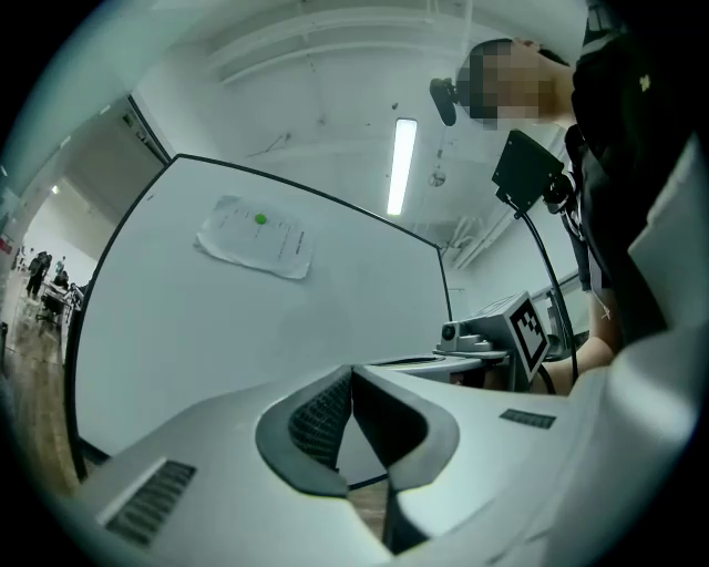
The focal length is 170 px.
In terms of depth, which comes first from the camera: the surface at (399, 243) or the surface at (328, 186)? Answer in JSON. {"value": "surface at (399, 243)"}
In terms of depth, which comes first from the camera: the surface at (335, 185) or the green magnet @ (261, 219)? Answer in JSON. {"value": "green magnet @ (261, 219)"}
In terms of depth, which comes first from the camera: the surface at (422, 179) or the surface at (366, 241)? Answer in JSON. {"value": "surface at (366, 241)"}
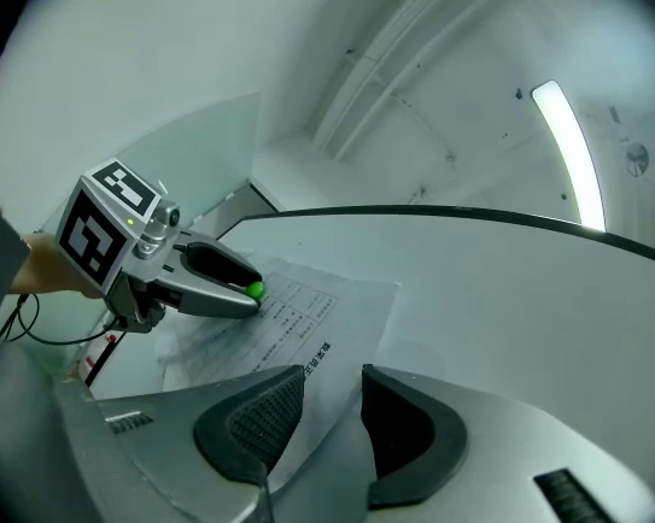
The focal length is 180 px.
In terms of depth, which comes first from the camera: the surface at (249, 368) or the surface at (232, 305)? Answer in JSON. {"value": "surface at (249, 368)"}
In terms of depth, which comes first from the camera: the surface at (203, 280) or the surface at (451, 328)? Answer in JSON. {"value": "surface at (451, 328)"}
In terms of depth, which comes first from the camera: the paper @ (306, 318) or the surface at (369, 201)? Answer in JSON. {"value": "paper @ (306, 318)"}
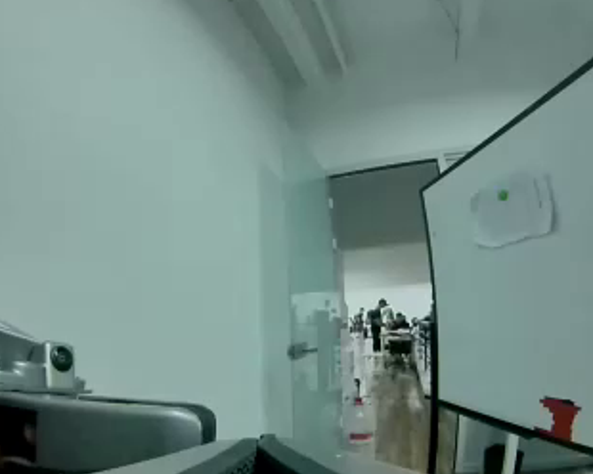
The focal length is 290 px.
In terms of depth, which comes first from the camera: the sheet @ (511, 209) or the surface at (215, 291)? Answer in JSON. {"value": "sheet @ (511, 209)"}
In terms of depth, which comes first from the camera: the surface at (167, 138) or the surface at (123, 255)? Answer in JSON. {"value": "surface at (123, 255)"}
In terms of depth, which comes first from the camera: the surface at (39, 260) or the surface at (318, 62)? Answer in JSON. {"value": "surface at (39, 260)"}
